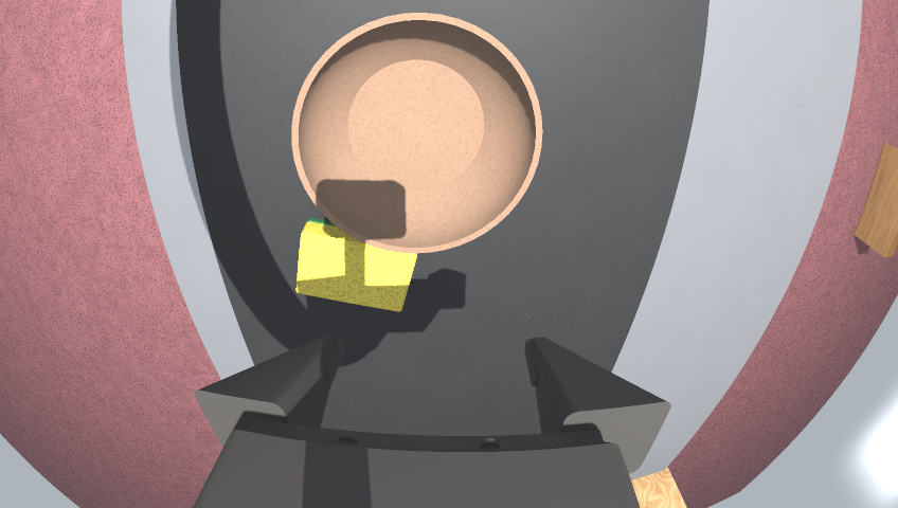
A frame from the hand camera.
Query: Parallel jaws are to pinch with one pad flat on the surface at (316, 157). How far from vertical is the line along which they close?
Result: 63°
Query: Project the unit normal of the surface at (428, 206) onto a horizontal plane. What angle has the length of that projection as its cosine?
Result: 42°
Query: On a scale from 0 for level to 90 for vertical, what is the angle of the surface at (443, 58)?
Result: 42°
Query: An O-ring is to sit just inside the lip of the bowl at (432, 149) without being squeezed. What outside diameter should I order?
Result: 14.7 cm
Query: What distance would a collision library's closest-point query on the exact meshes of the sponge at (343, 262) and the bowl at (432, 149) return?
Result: 1.9 cm
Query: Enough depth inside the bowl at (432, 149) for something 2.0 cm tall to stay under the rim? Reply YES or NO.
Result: YES
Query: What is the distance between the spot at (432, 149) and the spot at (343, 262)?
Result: 10.9 cm
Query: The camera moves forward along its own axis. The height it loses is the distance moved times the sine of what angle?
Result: 58°
